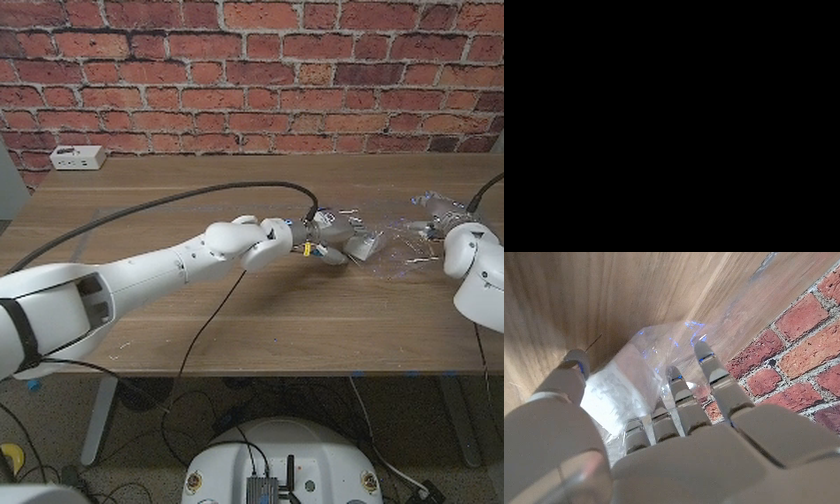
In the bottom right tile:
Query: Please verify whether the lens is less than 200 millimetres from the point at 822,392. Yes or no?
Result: no
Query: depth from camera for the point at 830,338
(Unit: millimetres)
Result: 445 millimetres from the camera.
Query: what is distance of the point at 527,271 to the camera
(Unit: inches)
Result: 2.4 inches.
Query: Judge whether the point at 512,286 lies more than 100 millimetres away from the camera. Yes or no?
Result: no
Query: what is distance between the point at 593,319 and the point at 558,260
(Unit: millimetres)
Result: Approximately 30 millimetres.
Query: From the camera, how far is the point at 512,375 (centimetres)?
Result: About 8.7 centimetres from the camera.
